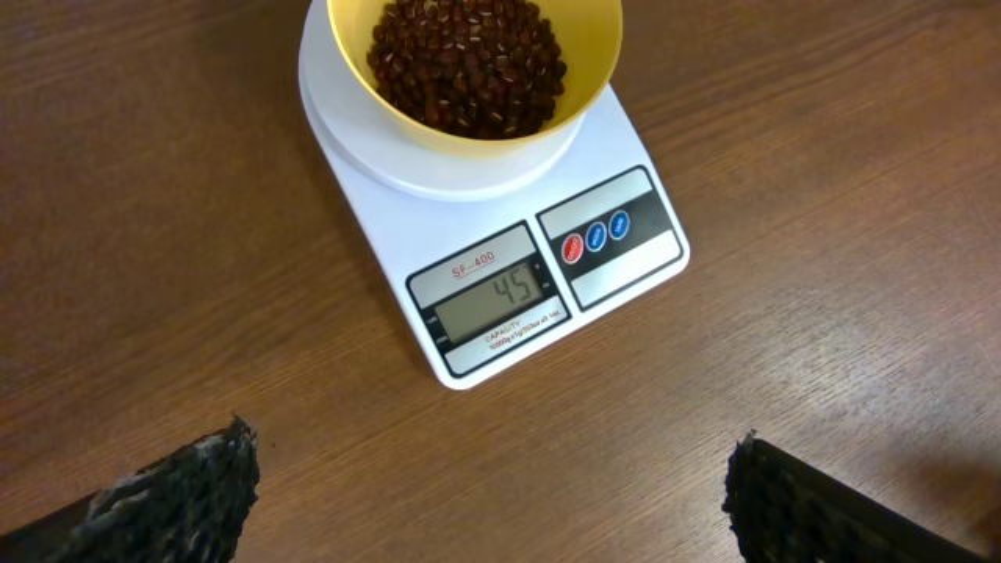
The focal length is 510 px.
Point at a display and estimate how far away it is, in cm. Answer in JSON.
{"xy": [509, 291], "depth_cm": 25.5}
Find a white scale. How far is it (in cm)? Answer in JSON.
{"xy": [526, 236], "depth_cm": 25.7}
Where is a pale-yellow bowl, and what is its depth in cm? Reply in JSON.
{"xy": [596, 46], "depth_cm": 22.6}
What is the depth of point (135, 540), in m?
0.065
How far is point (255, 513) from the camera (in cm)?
23.9
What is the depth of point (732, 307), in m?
0.294
